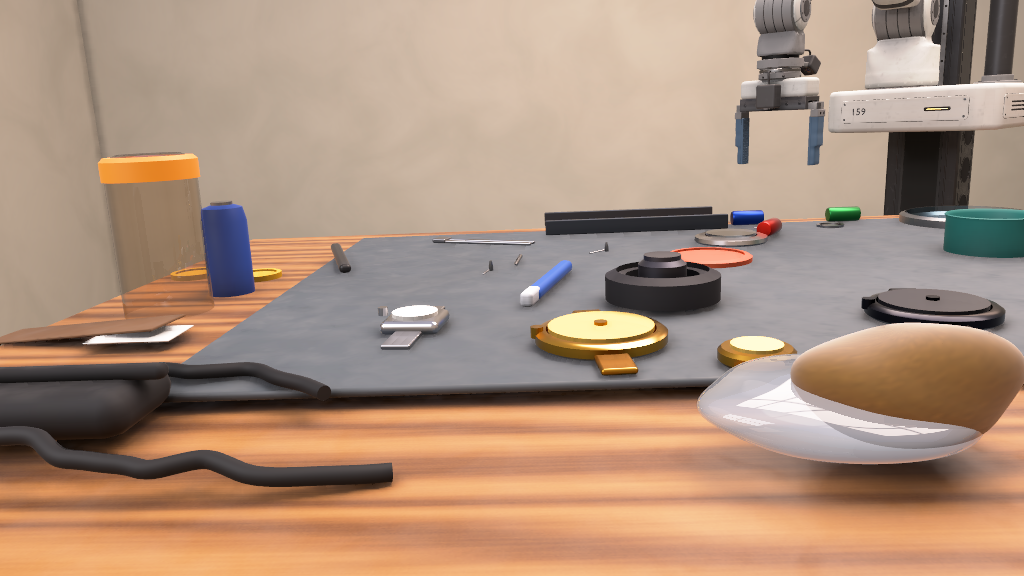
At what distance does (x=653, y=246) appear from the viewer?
46.51 inches

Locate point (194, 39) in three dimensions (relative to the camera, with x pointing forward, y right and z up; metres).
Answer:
(3.279, -1.375, 1.076)

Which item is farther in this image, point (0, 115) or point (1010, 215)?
point (0, 115)

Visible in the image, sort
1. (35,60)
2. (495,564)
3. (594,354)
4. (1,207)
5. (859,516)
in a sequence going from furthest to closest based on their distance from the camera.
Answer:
(35,60), (1,207), (594,354), (859,516), (495,564)

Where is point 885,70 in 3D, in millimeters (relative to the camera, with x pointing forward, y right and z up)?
(1626, 802, 467)

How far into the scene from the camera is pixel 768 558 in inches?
14.69

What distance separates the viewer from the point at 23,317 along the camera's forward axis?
2.853 meters

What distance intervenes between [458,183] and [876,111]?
204.2cm

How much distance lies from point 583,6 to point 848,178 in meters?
1.379

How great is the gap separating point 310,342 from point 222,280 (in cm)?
35.4

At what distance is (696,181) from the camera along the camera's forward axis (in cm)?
335.0

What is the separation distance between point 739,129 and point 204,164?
9.141 ft

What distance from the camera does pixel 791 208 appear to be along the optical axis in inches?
132.42

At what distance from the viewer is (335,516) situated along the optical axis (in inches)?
16.98

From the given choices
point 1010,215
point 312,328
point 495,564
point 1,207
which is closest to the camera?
point 495,564

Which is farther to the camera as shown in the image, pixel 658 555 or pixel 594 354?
pixel 594 354

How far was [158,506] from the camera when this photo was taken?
452 mm

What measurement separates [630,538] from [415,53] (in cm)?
312.6

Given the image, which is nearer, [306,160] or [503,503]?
[503,503]

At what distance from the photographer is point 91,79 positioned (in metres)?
3.328

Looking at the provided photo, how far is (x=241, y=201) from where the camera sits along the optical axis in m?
3.426

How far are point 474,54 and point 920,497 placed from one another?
10.086ft

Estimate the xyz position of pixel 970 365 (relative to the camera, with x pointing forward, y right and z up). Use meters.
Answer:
(0.419, 0.253, -0.043)
